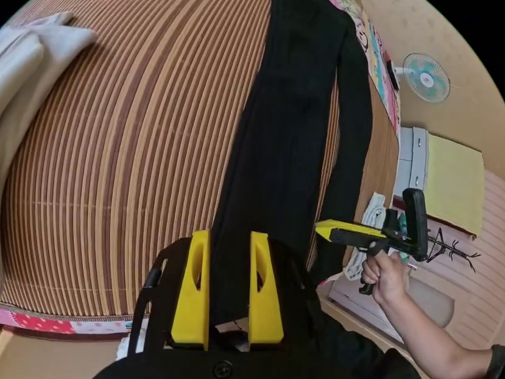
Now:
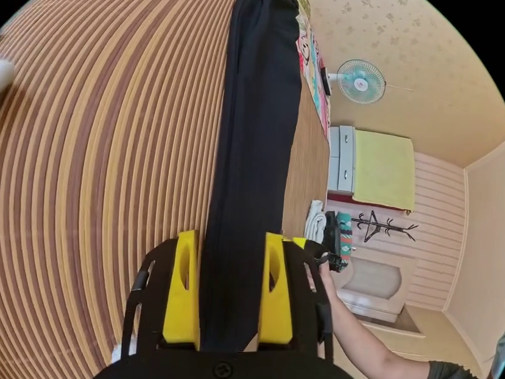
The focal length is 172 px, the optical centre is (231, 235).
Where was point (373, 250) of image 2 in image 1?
[433, 273]
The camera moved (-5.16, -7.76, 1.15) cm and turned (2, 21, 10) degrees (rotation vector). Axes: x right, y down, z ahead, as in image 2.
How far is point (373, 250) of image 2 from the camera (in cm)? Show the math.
Match in image 1: (433, 273)
Lens distortion: too large to triangulate
Estimated depth ≈ 183.6 cm
